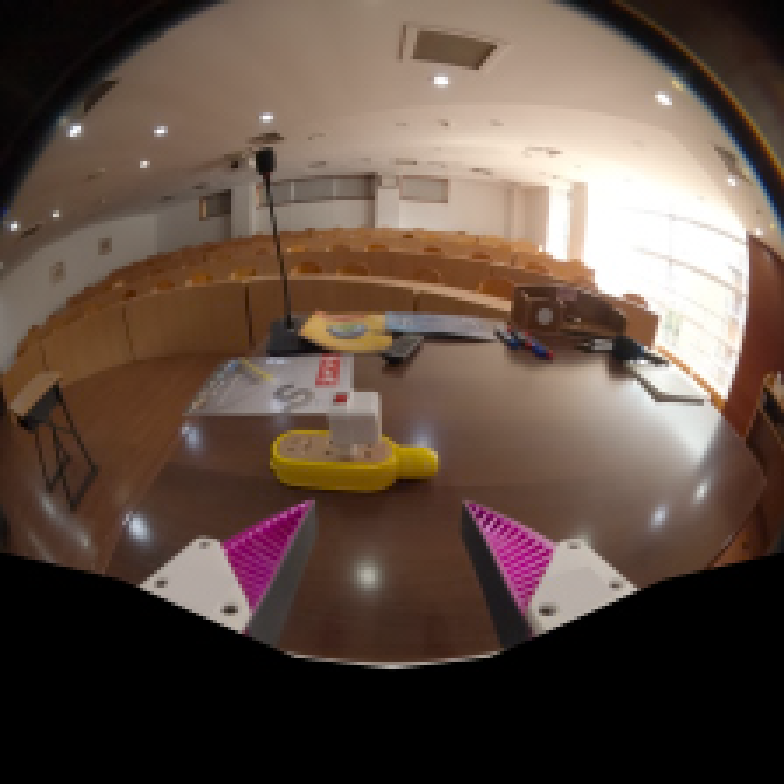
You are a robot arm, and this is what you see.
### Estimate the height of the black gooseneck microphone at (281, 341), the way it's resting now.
It stands 397 mm high.

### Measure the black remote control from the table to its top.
It's 18 mm tall.

